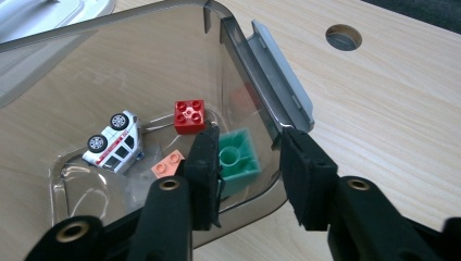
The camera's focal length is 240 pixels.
Operator: i need the depth for the toy car
Report lengths in inches. Reply in plain English.
Robot: In this image, the depth of the toy car is roughly 8.7 inches.
Operator: Let's figure out how wide the red brick is. Report lengths in inches. Reply in plain English.
Robot: The red brick measures 1.3 inches across.
Operator: Find the depth of the red brick. Report lengths in inches. Reply in plain English.
Robot: Seen from the camera, the red brick lies at a depth of 10.0 inches.
